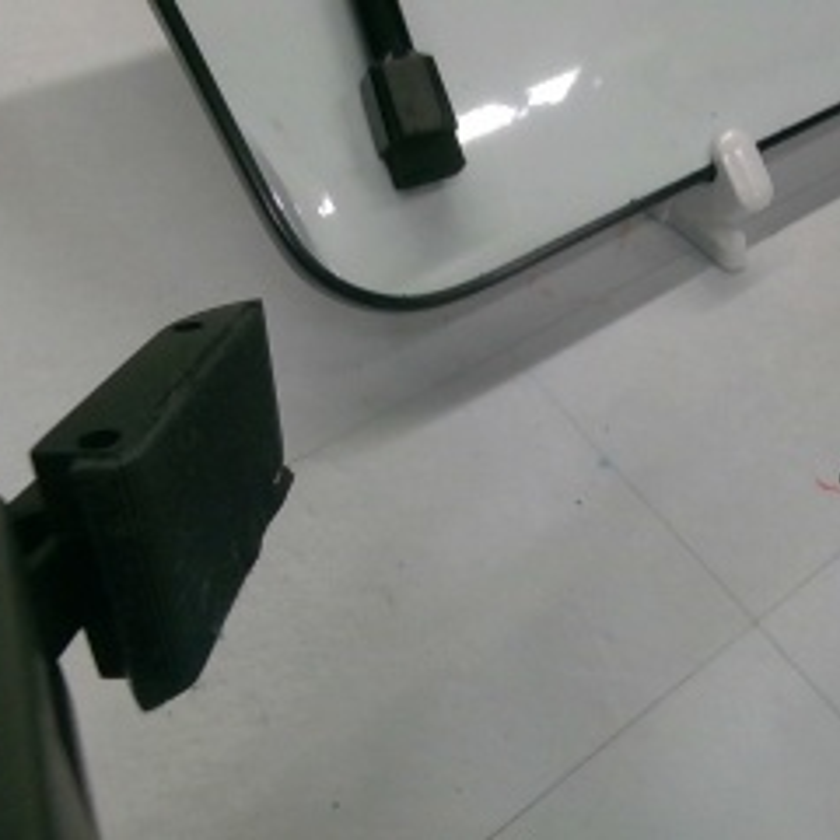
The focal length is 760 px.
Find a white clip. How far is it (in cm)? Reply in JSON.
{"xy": [708, 211], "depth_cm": 21.1}
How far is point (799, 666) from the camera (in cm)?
15.5
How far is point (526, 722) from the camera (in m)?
0.146
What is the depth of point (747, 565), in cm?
16.8
